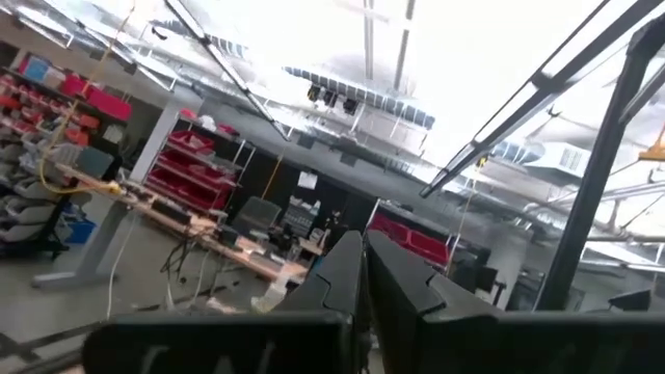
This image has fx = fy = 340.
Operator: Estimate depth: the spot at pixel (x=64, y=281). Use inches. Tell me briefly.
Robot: The depth of the spot at pixel (x=64, y=281) is 92.7 inches.
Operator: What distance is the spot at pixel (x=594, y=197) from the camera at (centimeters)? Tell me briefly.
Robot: The distance between the lens and the spot at pixel (x=594, y=197) is 73.0 centimeters.
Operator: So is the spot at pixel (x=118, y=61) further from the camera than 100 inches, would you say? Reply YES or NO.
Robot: YES
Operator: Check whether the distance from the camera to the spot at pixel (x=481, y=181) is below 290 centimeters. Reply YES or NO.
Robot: NO
